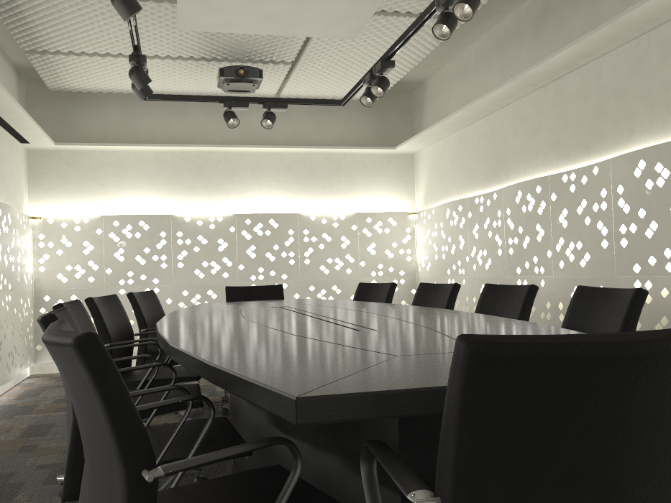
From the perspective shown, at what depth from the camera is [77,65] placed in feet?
16.0

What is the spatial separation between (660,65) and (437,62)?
2.66 metres

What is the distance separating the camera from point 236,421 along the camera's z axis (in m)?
2.42

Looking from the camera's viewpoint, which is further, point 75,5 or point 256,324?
point 75,5

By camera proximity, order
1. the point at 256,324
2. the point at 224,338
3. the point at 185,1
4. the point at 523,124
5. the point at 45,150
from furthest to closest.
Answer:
the point at 45,150
the point at 523,124
the point at 185,1
the point at 256,324
the point at 224,338

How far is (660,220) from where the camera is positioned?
3.20 metres

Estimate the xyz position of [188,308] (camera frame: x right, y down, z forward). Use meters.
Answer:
(-0.81, 0.31, 3.49)

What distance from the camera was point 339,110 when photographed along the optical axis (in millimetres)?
6430

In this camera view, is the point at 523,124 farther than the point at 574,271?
Yes

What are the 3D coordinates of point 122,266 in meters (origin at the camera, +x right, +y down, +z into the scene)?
(-1.93, 0.14, 5.74)

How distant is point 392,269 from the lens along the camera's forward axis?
6.50m

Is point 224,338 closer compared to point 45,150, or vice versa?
point 224,338

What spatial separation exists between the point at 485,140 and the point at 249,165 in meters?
2.30

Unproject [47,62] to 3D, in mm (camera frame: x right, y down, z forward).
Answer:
(-2179, -1435, 4793)

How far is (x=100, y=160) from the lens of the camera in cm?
585

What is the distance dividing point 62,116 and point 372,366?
5469 mm

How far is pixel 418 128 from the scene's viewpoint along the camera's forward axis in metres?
6.45

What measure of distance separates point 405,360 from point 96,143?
16.6 feet

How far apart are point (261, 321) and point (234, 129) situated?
4121 mm

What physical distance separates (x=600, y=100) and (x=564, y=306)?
1.25 m

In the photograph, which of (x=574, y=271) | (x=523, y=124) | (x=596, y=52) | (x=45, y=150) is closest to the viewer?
(x=596, y=52)

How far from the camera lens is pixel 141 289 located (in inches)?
228

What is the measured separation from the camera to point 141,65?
3497 millimetres
